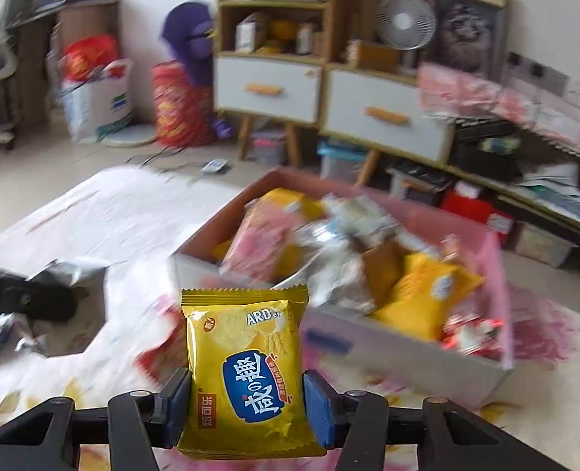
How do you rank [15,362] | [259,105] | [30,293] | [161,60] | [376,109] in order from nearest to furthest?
[30,293] < [15,362] < [376,109] < [259,105] < [161,60]

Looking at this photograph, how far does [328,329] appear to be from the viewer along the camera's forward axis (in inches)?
9.11

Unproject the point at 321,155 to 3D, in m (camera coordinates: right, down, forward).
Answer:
(0.108, -0.275, 1.245)

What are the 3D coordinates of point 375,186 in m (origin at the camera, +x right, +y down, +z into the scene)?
(0.286, -0.167, 1.214)

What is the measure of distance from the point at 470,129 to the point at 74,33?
1.734m

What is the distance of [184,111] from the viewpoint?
134.7 cm

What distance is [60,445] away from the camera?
0.055 m

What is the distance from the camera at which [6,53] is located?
4.223 ft

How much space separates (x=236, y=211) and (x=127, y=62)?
4.818 ft

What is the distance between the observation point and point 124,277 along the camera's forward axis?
0.304 meters

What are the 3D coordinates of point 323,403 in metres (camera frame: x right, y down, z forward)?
(0.010, 0.047, 0.097)

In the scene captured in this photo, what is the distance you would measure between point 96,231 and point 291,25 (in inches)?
42.26

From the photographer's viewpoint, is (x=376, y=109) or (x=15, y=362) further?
(x=376, y=109)

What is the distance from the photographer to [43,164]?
1.324 metres

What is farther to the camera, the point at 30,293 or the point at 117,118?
the point at 117,118

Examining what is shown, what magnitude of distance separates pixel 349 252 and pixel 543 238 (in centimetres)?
101.8

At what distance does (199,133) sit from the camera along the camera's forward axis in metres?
1.410

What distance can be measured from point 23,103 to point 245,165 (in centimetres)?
160.8

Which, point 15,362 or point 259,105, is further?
point 259,105

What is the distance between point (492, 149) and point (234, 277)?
0.917 metres

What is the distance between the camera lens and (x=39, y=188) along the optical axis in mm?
1151

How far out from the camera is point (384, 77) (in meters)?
0.955

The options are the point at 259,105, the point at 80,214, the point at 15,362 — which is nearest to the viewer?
the point at 15,362
